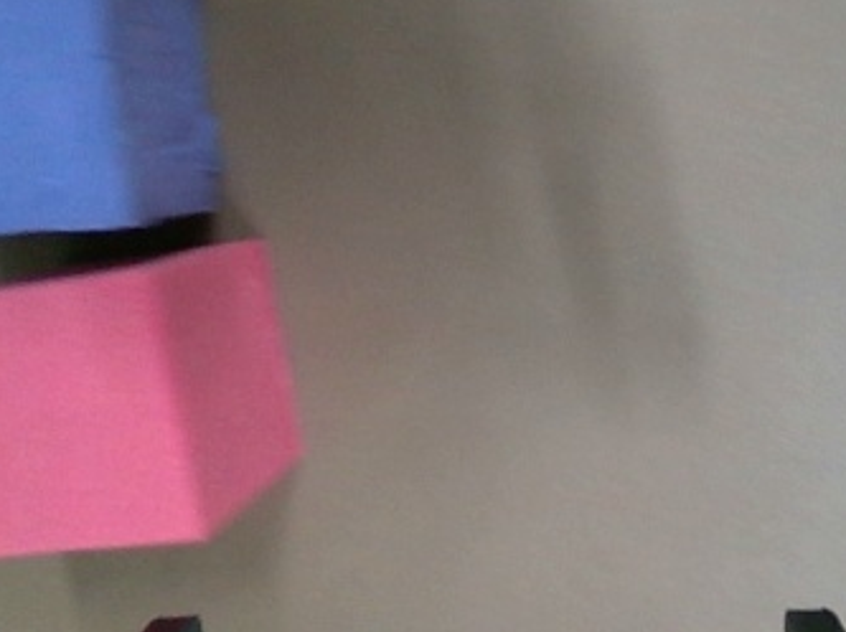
> If you push the blue block near <16, 77> sideways from its left side, as seen from the camera, does it move away from the gripper or toward the gripper?
toward the gripper
> Would nudging the camera leftward bring the blue block near <16, 77> closer to the middle of the view?
yes
